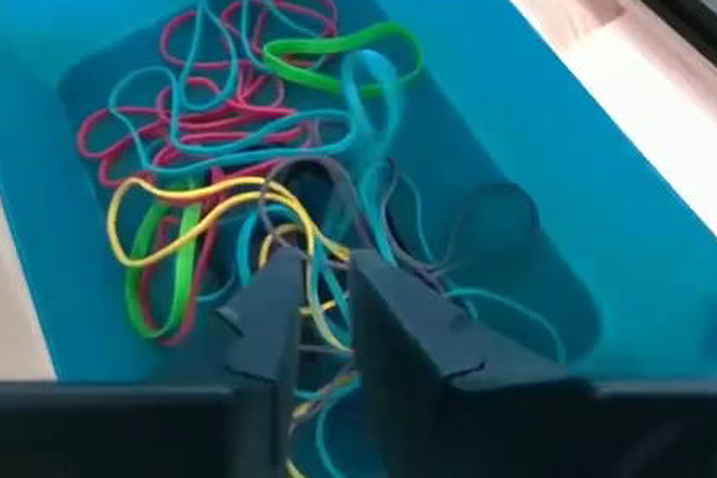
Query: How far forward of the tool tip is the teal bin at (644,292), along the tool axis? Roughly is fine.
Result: Roughly 2 inches.
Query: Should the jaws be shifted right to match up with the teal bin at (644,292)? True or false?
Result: True.
